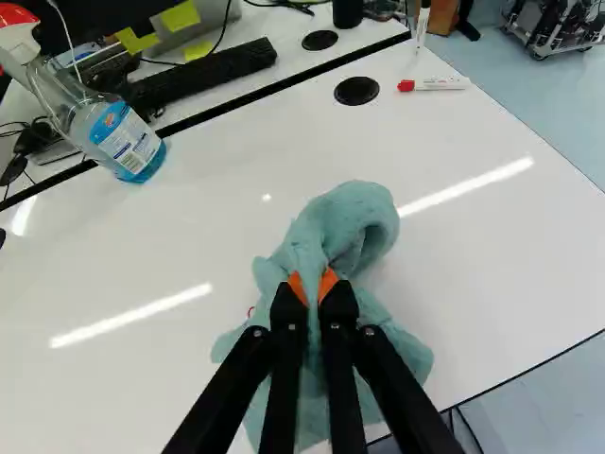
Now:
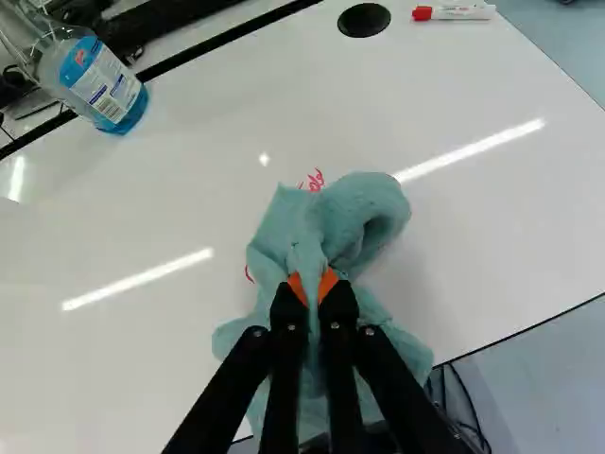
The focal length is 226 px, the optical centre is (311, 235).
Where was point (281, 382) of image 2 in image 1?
on the gripper
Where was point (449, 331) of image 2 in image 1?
[447, 376]
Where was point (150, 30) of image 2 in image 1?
[171, 94]
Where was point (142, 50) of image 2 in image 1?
[163, 110]
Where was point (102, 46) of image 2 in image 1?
[129, 110]
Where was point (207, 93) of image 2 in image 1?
[219, 149]
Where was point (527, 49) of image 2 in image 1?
[500, 113]
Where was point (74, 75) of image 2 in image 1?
[102, 134]
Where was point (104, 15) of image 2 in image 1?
[129, 77]
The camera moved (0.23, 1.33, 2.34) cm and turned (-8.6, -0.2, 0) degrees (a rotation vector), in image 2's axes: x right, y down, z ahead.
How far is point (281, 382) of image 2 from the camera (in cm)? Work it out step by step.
Same point in image 1: it moves with the camera, so can't triangulate
Estimated depth ≈ 9.8 cm
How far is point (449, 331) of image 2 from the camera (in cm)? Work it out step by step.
Same point in image 1: (447, 376)
Lens distortion: small
With the camera's turn undone = (447, 376) rotated by (8.6, 0.2, 0) degrees = (438, 333)
Shift in x = 438 − 449 = -11 px
Pixels from centre = 438 − 311 = 127 px
Depth = (focal length × move right − pixels from centre × move ahead) / shift = (226 × 0.23 − 127 × 2.34) / (-11) = (51.98 − 297.18) / (-11) = -245.2 / (-11) = 22.3 cm
